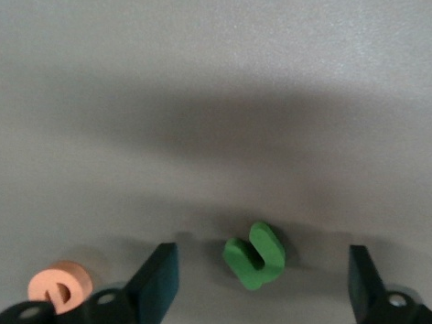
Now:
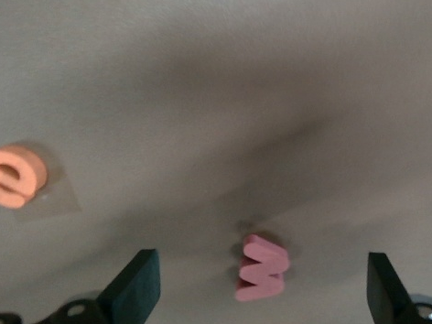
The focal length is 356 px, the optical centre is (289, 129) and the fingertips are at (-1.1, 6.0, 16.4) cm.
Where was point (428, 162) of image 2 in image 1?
out of view
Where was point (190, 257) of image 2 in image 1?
out of view
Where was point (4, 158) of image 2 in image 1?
[57, 277]
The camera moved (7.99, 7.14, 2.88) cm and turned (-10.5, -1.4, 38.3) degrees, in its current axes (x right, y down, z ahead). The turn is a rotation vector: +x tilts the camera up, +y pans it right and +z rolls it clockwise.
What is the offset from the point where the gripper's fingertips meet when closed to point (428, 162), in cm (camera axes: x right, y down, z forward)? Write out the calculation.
Same point in image 1: out of view, so can't triangulate
Depth by eye: about 17.7 cm
Right of the camera = (x - centre x) * depth / focal length = (428 - 289) * 17.7 / 356 = 6.9 cm
Down from the camera = (y - centre y) * depth / focal length = (162 - 129) * 17.7 / 356 = 1.6 cm
From the fingertips = (right, down, depth) - fingertips = (6.9, 1.6, 17.7) - (-1.1, 6.0, 16.4) = (8.0, -4.4, 1.3) cm
Between the fingers? no
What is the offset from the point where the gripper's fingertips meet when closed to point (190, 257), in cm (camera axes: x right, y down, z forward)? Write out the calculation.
Same point in image 1: out of view, so can't triangulate
Depth by eye: about 18.0 cm
Right of the camera = (x - centre x) * depth / focal length = (190 - 289) * 18.0 / 356 = -5.0 cm
Down from the camera = (y - centre y) * depth / focal length = (257 - 129) * 18.0 / 356 = 6.5 cm
From the fingertips = (right, down, depth) - fingertips = (-5.0, 6.5, 18.0) - (-1.1, 6.0, 16.4) = (-3.9, 0.5, 1.6) cm
Between the fingers? no
